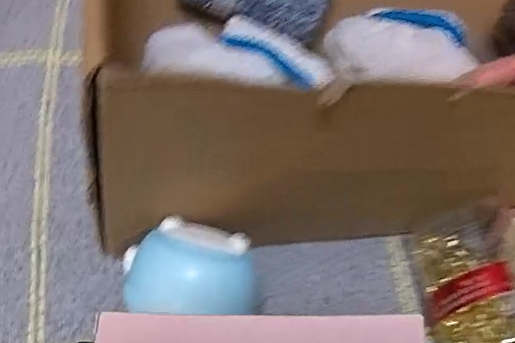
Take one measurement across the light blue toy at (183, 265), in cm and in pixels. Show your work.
True size ≈ 4.5 cm
Endpoints: (123, 265), (254, 265)
Apparent size = 254 − 123 = 131 px
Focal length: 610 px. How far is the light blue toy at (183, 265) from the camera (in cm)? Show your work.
Depth = focal length × true size ÷ apparent size = 610 × 4.5 ÷ 131 = 21.0 cm
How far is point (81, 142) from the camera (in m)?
0.261
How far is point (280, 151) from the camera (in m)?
0.183
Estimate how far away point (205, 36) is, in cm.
25.9
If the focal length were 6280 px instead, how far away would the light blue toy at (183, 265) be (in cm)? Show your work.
Depth = focal length × true size ÷ apparent size = 6280 × 4.5 ÷ 131 = 215.7 cm
